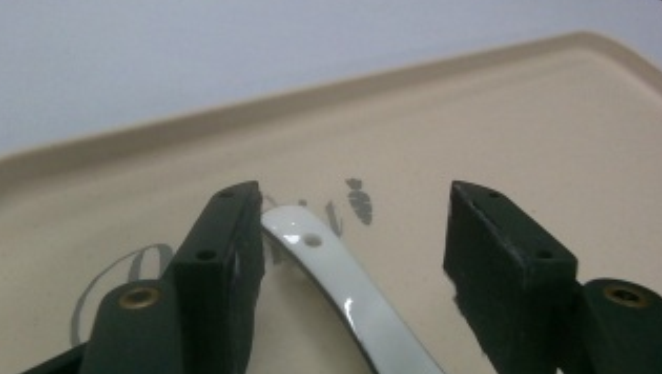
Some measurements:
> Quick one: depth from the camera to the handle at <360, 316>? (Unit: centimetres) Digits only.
9.8
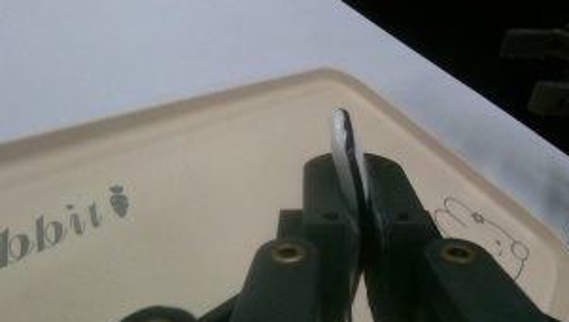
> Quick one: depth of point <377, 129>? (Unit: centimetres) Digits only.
35.3
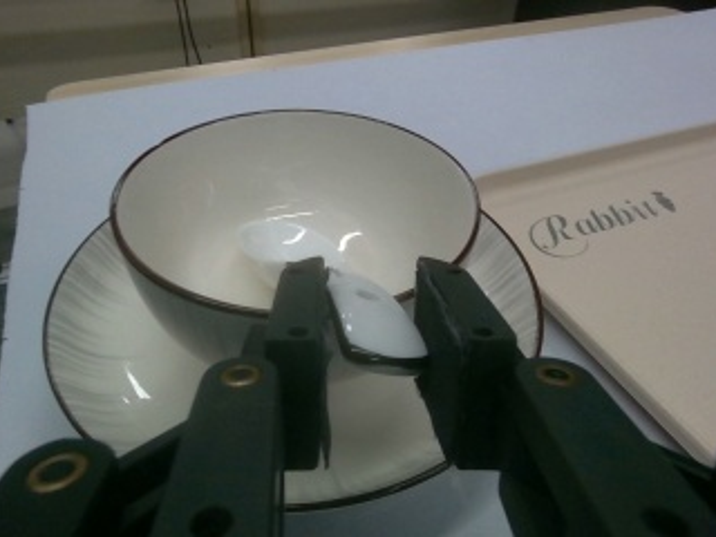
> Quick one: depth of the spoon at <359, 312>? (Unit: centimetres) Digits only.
9.2
